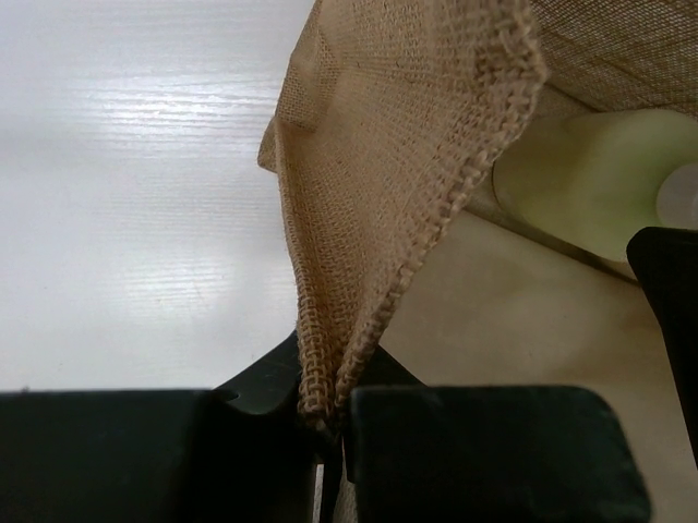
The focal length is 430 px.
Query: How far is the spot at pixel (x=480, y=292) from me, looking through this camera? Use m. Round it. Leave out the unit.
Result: 0.26
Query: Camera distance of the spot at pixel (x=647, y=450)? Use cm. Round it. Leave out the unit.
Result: 20
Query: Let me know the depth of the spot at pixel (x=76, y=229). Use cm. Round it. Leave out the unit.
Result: 29
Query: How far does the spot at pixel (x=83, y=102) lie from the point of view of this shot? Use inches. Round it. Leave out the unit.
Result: 11
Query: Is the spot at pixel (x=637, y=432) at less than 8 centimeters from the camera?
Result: nope
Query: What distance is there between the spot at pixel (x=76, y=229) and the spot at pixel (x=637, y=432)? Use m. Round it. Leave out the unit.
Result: 0.36
